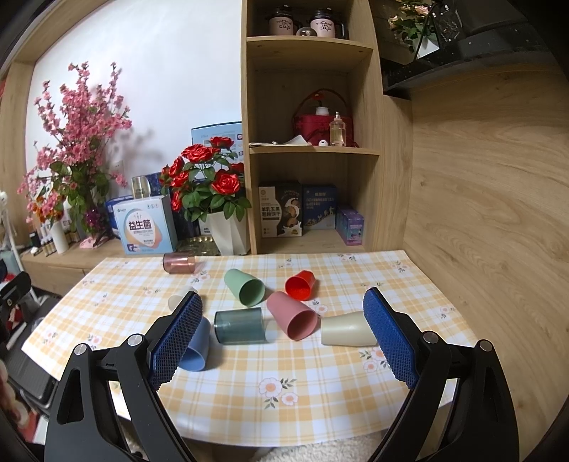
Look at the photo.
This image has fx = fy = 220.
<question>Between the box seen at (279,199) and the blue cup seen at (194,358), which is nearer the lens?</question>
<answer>The blue cup is the nearer one.</answer>
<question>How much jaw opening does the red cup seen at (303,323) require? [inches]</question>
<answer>Just about 2.4 inches.</answer>
